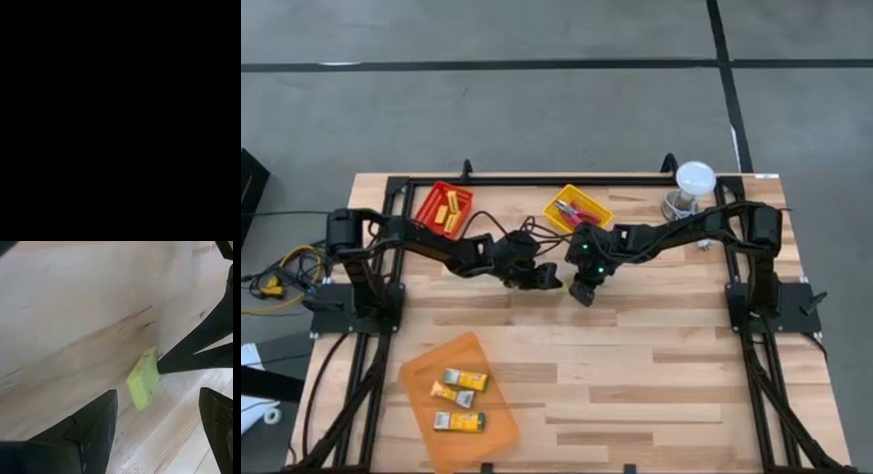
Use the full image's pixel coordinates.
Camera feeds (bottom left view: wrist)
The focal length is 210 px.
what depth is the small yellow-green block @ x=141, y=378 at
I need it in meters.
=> 0.126 meters.
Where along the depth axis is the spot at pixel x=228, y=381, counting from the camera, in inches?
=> 10.4 inches.
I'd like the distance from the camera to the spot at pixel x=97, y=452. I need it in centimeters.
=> 7.1 centimeters.
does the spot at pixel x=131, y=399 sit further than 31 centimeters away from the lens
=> Nope.
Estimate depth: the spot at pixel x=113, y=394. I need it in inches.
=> 3.8 inches.
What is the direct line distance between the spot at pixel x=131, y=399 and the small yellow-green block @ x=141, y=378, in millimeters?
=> 24 millimeters.
